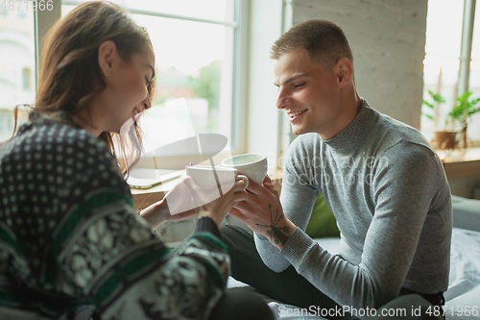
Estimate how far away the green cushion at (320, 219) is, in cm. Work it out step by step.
Edge pixels: (321, 194), (321, 238)
Physical size ≈ 22.3 cm
Size in pixels = 238 - 194 = 44 px
Focal length ≈ 360 px
Depth = focal length · physical size / size in pixels = 360 · 22.3 / 44 = 182.5 cm
